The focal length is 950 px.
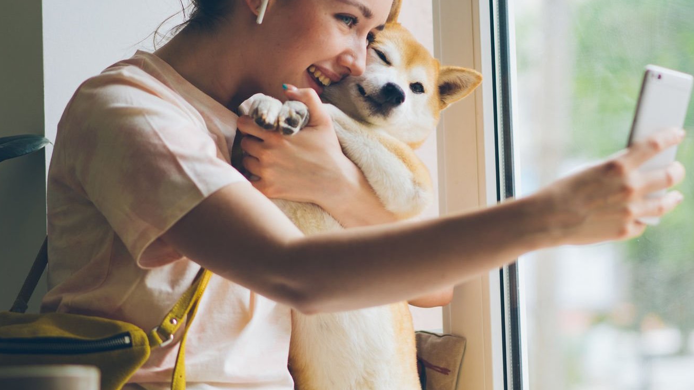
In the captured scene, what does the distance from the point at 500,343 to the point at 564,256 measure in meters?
0.19

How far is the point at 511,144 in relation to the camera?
1.63 meters

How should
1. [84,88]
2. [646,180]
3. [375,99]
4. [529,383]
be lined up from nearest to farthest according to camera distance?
1. [646,180]
2. [84,88]
3. [375,99]
4. [529,383]

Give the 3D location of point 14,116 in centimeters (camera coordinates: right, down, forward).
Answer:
(-52, -12, 160)

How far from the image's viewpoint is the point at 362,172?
128 centimetres

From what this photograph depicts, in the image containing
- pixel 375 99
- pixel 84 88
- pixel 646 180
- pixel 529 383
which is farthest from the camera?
pixel 529 383

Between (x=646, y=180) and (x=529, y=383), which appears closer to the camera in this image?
(x=646, y=180)

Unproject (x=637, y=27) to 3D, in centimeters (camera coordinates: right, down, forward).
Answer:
(49, -29, 157)

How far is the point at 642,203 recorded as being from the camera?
0.86 m

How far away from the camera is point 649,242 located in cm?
153

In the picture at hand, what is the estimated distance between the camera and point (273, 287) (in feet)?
3.03

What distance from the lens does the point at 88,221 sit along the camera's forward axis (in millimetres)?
1149

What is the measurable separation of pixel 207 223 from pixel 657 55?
92 cm

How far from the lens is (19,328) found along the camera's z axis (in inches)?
42.7

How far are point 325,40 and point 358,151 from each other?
0.52 feet

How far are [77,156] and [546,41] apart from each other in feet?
2.84

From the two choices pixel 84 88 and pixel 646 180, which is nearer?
pixel 646 180

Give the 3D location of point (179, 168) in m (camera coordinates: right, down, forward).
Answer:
(-0.16, -0.03, 0.98)

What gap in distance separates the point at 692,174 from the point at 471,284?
405 millimetres

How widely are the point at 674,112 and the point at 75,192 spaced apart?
0.69 meters

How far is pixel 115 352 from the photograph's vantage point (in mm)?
1051

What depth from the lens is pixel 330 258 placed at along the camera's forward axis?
2.98 feet

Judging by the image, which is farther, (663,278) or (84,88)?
(663,278)
